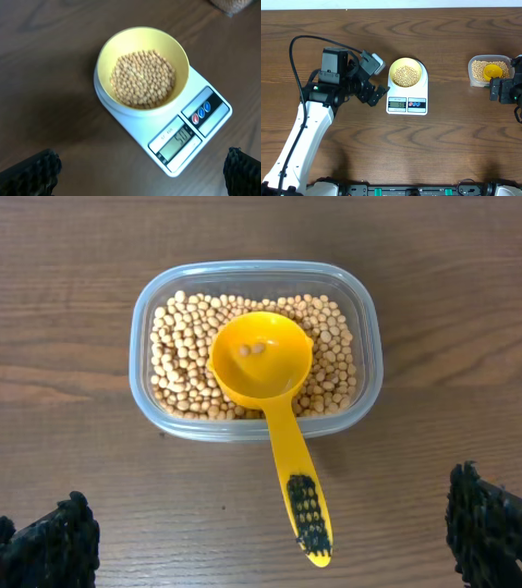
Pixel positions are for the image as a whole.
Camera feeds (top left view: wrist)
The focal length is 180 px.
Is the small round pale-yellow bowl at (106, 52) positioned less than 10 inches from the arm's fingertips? Yes
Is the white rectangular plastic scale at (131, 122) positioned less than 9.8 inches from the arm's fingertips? Yes
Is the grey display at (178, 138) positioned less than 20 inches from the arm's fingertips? Yes
